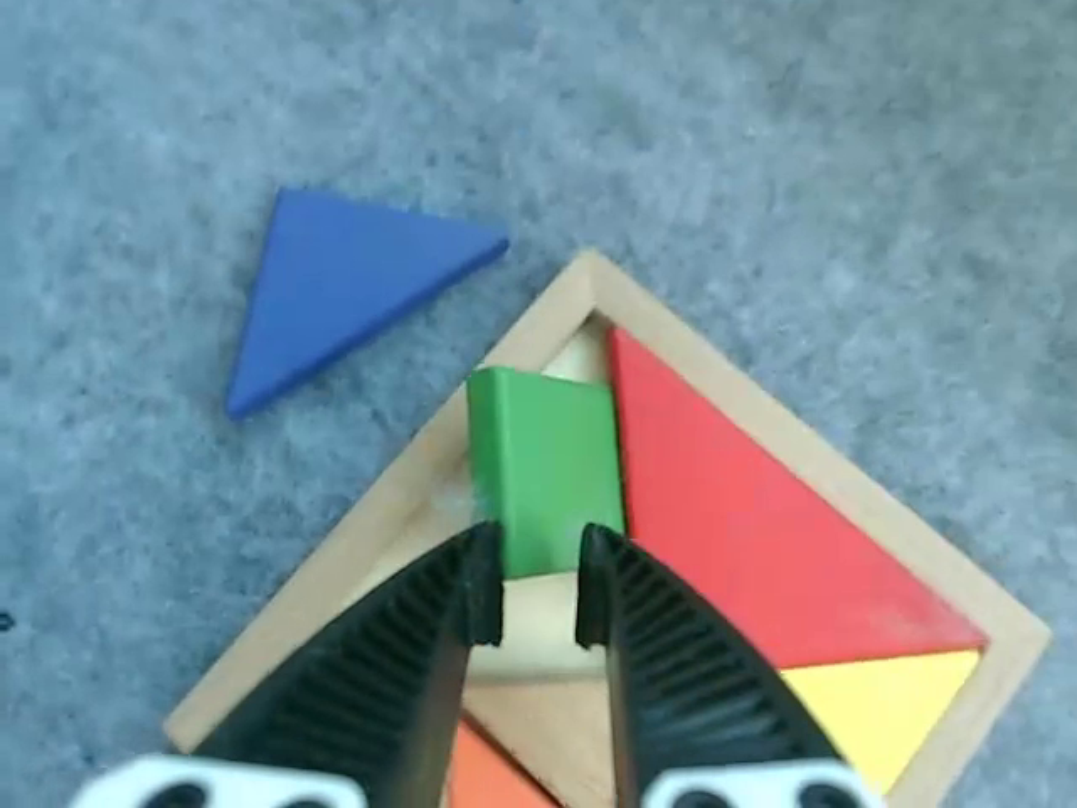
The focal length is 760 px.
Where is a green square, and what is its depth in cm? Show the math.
Position in the image: (544, 433)
Edge pixels: (538, 375), (553, 571)
Apparent span = √((553 − 538)² + (571 − 375)²) = 197 px
Physical span ≈ 3.3 cm
Depth = focal length × physical span ÷ apparent span = 760 × 3.3 ÷ 197 = 12.7 cm
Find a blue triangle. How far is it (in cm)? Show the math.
Position in the image: (345, 265)
Edge pixels: (281, 191), (373, 334)
Apparent span = √((373 − 281)² + (334 − 191)²) = 170 px
Physical span ≈ 3.4 cm
Depth = focal length × physical span ÷ apparent span = 760 × 3.4 ÷ 170 = 15.2 cm
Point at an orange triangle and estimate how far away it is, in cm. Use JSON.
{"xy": [483, 781], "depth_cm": 13.9}
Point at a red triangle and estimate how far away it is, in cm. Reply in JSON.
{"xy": [761, 546], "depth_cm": 14.7}
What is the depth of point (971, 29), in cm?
18.0
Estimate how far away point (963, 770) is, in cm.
15.2
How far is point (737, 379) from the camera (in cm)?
15.3
